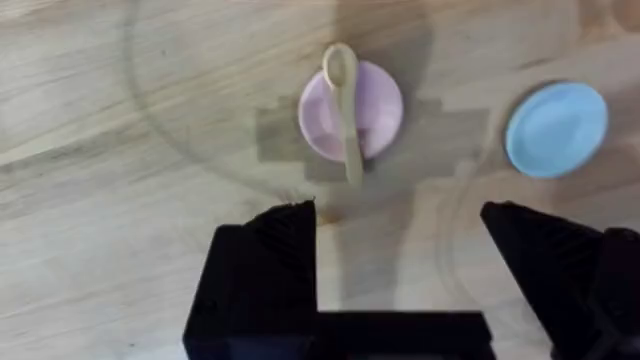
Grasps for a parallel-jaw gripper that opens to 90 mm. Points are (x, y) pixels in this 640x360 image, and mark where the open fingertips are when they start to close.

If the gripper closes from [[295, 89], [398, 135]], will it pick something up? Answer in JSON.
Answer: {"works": true}

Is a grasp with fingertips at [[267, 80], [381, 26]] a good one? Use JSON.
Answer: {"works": false, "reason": "off_balance"}

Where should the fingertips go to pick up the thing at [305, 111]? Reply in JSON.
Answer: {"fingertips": [[300, 141], [405, 89]]}

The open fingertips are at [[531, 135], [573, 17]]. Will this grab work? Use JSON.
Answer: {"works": false, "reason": "slips"}

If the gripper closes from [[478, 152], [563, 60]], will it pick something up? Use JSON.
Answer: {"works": false, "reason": "slips"}

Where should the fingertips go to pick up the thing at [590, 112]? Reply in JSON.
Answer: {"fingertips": [[517, 176], [585, 76]]}

